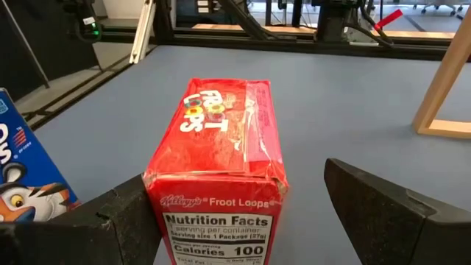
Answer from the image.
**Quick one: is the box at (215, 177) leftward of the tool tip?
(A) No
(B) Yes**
(B)

